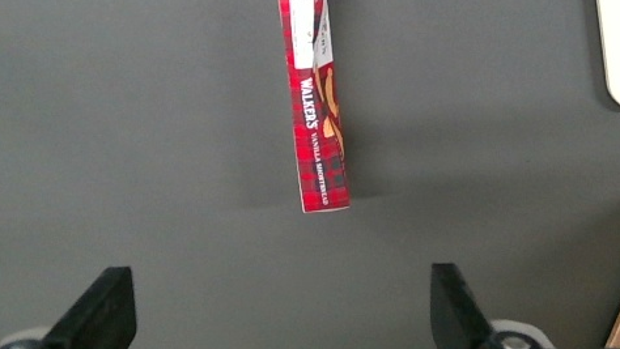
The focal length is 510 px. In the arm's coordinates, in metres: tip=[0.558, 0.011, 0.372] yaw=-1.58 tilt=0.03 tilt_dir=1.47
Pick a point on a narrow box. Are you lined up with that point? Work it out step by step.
Narrow box: at (315, 103)
Where the gripper would land: (308, 115)
Offset right in the image ≈ 0.006 m
Offset up in the image ≈ 0.009 m
Image right, in the arm's axes = (cos(yaw), sin(yaw)) = (cos(-1.58), sin(-1.58)) = (-0.009, -1.000)
Image up, in the arm's axes = (-sin(yaw), cos(yaw)) = (1.000, -0.009)
Move = offset right · image right + offset up · image up = 0.006 · (-0.009, -1.000) + 0.009 · (1.000, -0.009) = (0.009, -0.006) m
Goal = tip + move = (0.558, 0.011) + (0.009, -0.006) = (0.567, 0.005) m
Length of the move = √(0.009² + (-0.006)²) = 0.011 m
Lined up (within 0.02 m)? 0.011 < 0.02, so yes
